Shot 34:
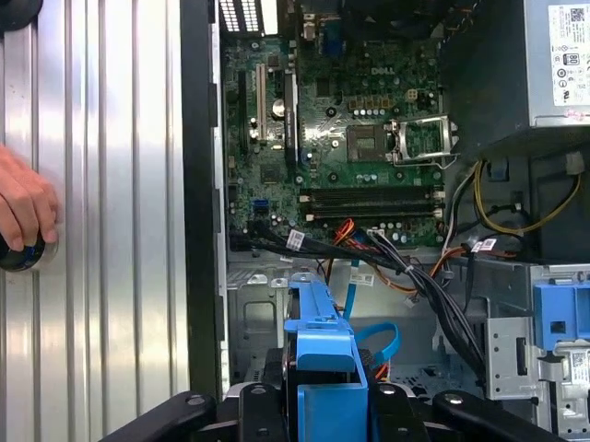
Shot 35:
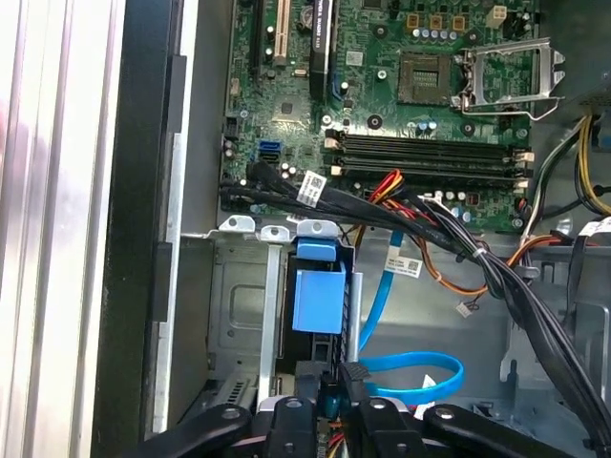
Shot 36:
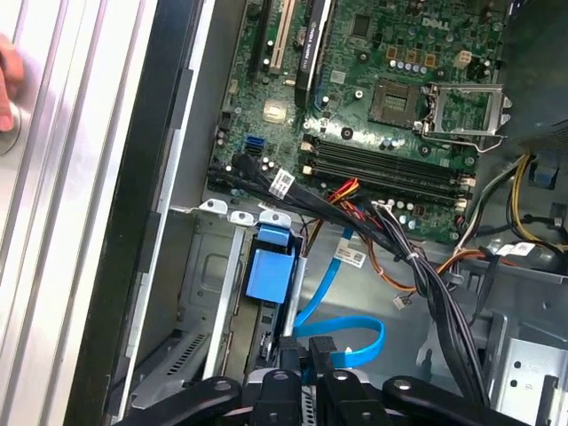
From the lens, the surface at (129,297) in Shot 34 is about 42.9 cm away.
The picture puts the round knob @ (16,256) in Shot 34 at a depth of 38.7 cm.
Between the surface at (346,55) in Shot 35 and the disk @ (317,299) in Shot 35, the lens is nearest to the disk @ (317,299) in Shot 35.
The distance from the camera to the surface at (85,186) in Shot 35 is 32.5 cm.
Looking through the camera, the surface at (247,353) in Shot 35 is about 31.4 cm away.
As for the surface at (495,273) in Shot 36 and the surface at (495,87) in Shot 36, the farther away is the surface at (495,87) in Shot 36.
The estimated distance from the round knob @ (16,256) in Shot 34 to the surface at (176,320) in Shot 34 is 18.3 cm.
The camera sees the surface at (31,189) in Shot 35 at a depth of 32.6 cm.
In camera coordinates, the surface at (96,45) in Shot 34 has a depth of 43.3 cm.
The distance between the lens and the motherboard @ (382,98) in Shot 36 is 33.2 cm.
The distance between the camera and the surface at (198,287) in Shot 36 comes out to 34.6 cm.
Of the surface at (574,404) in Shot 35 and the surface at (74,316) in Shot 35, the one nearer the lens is the surface at (574,404) in Shot 35.
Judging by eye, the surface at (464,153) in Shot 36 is 32.9 cm from the camera.
